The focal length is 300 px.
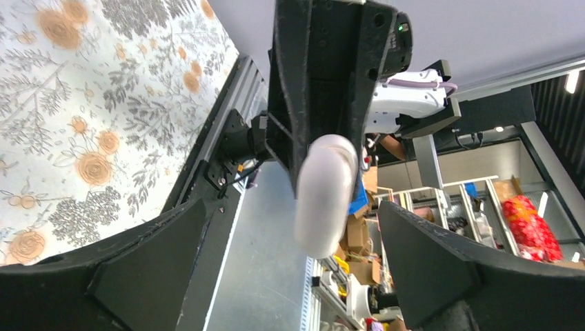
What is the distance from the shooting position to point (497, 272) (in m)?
0.064

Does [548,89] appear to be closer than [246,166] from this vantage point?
No

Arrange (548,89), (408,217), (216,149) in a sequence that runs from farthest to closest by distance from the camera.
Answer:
(548,89) > (216,149) > (408,217)

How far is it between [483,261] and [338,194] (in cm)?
6.9

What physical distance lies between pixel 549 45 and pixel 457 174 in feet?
12.935

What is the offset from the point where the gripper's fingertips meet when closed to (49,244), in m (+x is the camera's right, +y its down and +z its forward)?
(-0.247, 0.058, 0.149)

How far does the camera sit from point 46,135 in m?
0.316

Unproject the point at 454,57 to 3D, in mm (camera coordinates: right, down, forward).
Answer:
(402, -279, 738)

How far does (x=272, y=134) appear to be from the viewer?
215 millimetres

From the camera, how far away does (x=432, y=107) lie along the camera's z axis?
0.433 meters

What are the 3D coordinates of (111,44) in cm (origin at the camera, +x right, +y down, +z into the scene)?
(-25.6, -17.5, 41.2)

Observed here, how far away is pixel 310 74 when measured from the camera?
0.204 meters

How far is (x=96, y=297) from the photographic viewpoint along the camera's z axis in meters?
0.068

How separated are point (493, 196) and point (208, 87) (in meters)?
4.200

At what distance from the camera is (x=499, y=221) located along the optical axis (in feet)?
11.791

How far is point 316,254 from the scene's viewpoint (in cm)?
14.9

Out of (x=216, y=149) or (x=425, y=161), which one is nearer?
(x=216, y=149)

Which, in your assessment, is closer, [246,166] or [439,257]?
[439,257]

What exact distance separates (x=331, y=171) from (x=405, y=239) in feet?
0.139

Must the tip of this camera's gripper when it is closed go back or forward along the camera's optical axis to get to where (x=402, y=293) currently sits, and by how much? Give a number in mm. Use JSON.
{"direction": "back", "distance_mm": 35}

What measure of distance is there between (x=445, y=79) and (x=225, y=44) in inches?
19.13

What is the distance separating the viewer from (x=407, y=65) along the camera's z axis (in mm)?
279

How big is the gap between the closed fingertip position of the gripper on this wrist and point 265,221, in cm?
55.4

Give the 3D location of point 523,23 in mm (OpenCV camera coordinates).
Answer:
(515, -325, 657)

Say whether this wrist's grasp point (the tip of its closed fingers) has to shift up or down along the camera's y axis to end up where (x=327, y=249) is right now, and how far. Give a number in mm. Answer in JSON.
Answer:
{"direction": "down", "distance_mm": 22}

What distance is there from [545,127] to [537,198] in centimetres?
100.6

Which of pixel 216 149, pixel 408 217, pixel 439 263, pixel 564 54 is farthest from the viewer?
pixel 564 54
